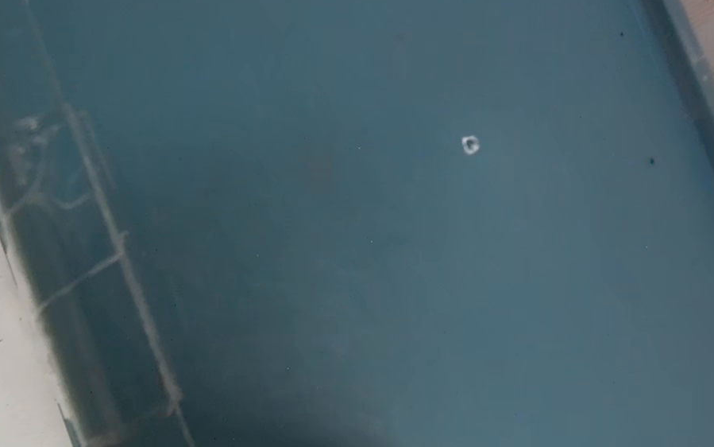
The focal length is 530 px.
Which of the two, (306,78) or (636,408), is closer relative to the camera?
(306,78)

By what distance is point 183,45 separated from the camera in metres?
0.099

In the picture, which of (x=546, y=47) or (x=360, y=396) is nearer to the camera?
(x=360, y=396)

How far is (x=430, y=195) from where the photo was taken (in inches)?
4.90

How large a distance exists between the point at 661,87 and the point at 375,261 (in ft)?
0.349

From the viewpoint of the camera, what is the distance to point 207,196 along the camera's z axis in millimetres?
94

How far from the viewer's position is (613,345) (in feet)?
0.465

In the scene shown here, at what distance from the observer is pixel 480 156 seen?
13.5cm

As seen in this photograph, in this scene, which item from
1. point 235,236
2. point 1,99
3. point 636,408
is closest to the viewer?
point 1,99

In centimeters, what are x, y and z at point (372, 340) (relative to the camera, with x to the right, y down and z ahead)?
(0.2, 2.2, 10.8)

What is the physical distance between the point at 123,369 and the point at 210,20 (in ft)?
0.214

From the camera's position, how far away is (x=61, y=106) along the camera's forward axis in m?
0.076

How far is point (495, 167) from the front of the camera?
13.7cm

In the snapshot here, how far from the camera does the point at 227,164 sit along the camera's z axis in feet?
0.323

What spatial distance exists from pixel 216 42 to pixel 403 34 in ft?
0.153

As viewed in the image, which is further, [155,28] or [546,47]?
[546,47]

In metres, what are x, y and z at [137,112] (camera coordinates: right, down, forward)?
(-0.039, -0.018, 0.089)

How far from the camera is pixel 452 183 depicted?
12.9 centimetres

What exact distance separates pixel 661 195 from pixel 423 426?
95 millimetres

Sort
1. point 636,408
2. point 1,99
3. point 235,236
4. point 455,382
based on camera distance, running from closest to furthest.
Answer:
point 1,99
point 235,236
point 455,382
point 636,408

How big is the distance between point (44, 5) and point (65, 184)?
3.2 cm

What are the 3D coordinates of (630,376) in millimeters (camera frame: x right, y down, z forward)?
(63, 34, 141)

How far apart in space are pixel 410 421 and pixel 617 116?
0.100 meters
